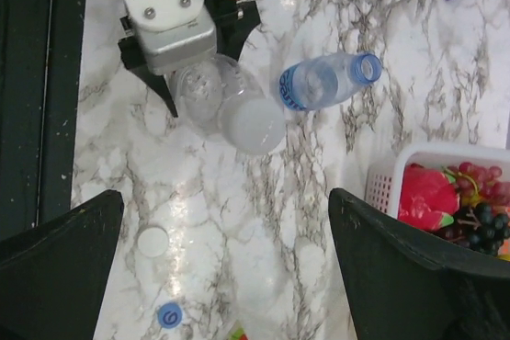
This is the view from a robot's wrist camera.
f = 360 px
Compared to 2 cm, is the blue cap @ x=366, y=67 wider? yes
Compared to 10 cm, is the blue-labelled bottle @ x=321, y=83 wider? no
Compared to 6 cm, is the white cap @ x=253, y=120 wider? no
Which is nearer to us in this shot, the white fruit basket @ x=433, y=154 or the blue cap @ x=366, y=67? blue cap
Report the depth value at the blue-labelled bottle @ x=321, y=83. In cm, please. 40
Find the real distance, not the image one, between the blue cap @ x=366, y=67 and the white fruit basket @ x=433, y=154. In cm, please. 19
